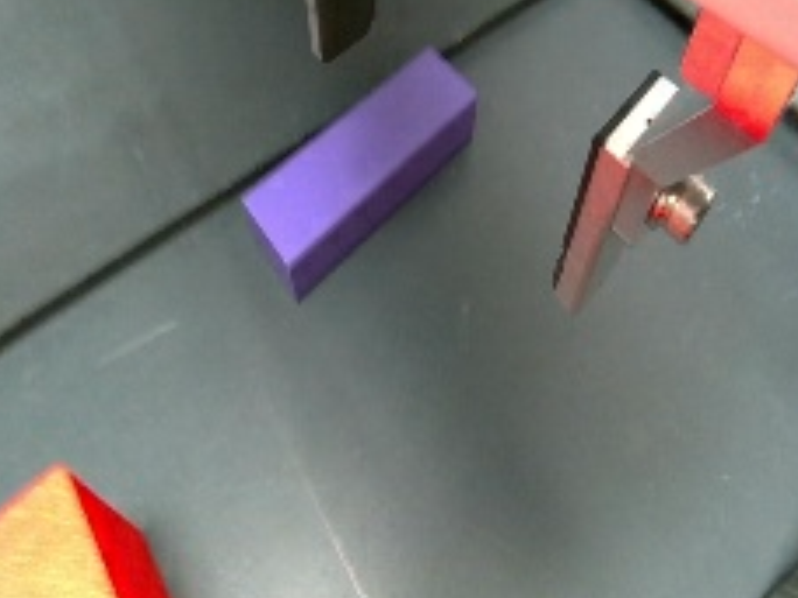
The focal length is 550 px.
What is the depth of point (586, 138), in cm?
25.5
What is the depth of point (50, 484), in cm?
13.4
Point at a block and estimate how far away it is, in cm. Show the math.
Position in the image: (323, 204)
Opposite edges: (271, 249), (458, 75)
Size in pixels = √((458 − 271)² + (249 − 75)²) = 255 px
Actual size ≈ 10.0 cm
Depth = focal length × actual size ÷ size in pixels = 550 × 10.0 ÷ 255 = 21.6 cm
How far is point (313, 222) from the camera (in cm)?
20.7
